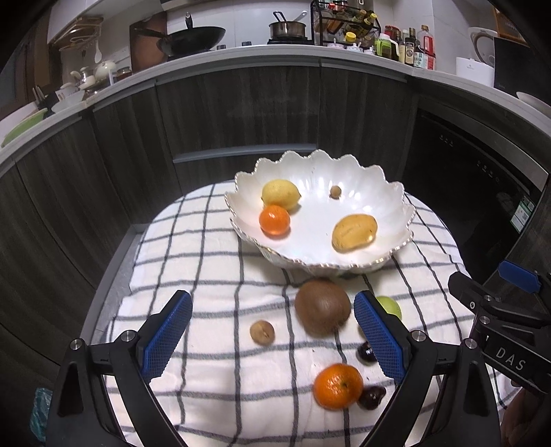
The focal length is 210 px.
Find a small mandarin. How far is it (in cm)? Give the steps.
Pixel: (274, 219)
Endpoints: (258, 220), (290, 220)
Size in the image = 290 - 258 = 32 px
True size ≈ 4.6 cm
Depth = focal length · true size / size in the image = 210 · 4.6 / 32 = 30.2 cm
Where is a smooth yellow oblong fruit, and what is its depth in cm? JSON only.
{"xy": [354, 231], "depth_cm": 28.0}
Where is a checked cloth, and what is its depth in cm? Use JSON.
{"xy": [224, 390], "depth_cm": 16.8}
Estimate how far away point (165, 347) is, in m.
0.07
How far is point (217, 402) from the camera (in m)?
0.16
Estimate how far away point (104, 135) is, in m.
0.64
